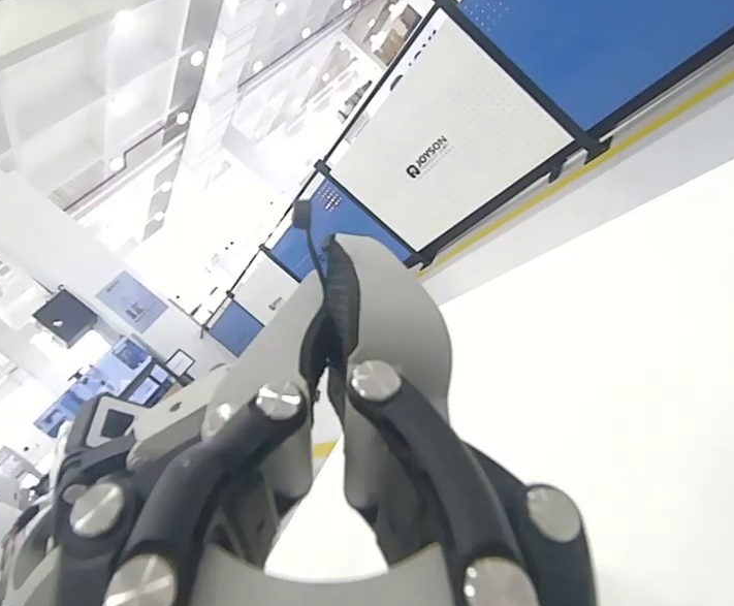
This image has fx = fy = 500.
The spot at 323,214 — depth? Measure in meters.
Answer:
3.52
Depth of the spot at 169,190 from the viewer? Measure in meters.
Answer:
8.12
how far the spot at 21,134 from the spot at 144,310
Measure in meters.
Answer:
3.51
